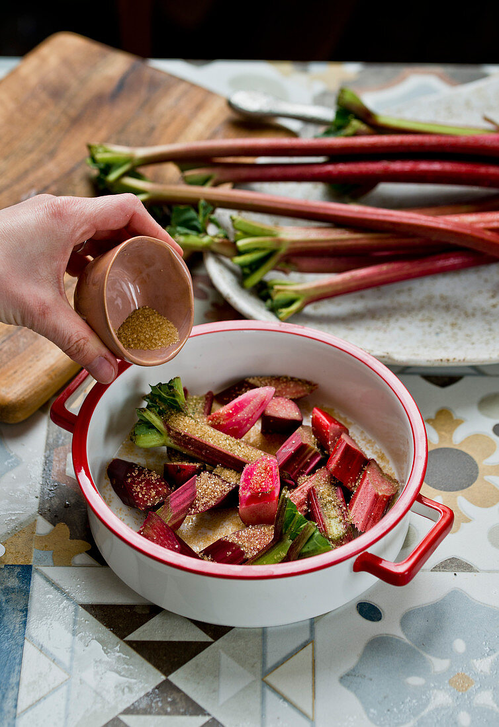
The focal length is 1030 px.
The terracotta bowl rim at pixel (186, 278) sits 58.7cm from the camera.
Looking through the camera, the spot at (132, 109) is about 88.5cm away.
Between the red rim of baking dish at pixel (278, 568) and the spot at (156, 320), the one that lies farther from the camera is the spot at (156, 320).
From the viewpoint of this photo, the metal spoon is 85.9cm away.
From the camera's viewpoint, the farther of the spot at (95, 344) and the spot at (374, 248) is the spot at (374, 248).
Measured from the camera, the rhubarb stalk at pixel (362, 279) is 72.7cm away.
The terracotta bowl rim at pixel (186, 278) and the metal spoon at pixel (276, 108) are 32.4cm apart.
